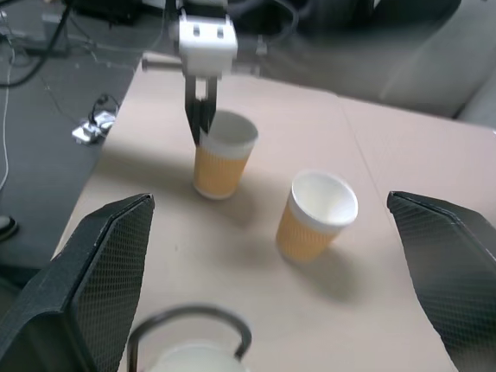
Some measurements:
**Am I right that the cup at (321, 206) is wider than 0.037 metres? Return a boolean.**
true

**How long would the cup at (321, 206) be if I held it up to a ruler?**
I'd say 9.9 centimetres.

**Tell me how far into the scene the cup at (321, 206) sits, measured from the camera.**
The depth is 35.2 centimetres.

